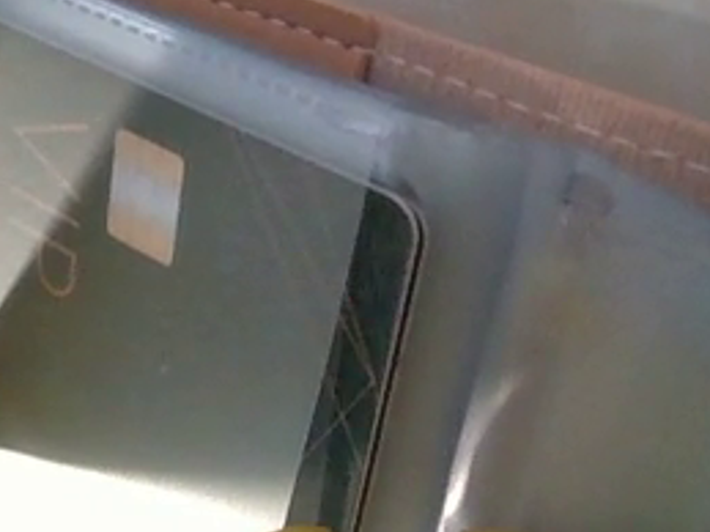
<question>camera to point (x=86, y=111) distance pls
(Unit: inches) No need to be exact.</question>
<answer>4 inches.</answer>
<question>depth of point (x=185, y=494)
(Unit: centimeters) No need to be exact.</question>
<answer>11 centimeters.</answer>
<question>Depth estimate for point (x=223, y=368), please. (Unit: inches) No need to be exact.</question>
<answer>4 inches.</answer>
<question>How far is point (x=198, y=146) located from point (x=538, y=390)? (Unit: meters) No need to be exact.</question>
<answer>0.04 meters.</answer>
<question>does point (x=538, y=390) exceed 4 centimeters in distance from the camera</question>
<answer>Yes.</answer>
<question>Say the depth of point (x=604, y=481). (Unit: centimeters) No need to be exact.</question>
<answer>9 centimeters.</answer>
